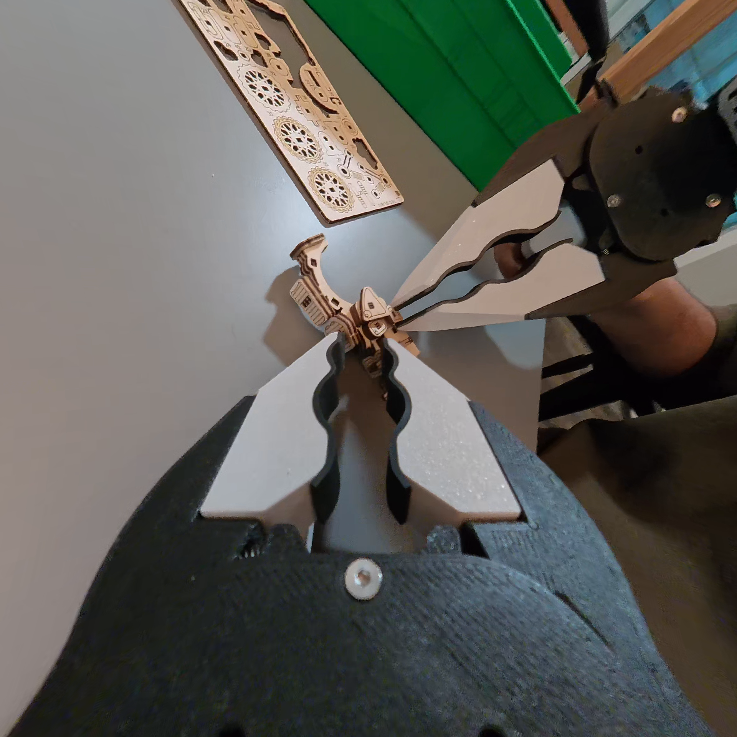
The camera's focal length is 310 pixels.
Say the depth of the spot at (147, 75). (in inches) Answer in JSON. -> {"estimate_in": 6.0}
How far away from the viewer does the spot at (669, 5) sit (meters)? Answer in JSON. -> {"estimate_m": 3.599}
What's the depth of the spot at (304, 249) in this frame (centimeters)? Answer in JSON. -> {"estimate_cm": 15.2}
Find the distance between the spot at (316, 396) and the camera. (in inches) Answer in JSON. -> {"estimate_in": 3.8}
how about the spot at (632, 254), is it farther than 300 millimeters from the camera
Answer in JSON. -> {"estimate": false}
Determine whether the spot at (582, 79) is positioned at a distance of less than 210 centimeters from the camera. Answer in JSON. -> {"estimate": true}
